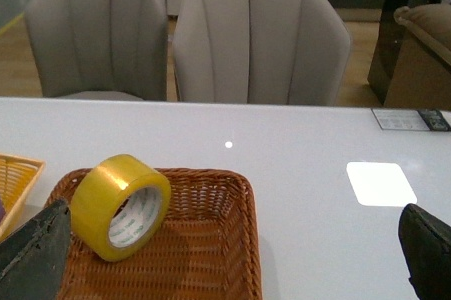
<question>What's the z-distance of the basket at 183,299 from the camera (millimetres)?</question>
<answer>Around 434 mm.</answer>
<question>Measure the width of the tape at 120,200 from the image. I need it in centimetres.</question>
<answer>Roughly 10.5 cm.</answer>
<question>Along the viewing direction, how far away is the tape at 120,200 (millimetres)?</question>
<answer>Close to 416 mm.</answer>
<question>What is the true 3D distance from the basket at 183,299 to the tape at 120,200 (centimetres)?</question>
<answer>Somewhere around 13.1 cm.</answer>
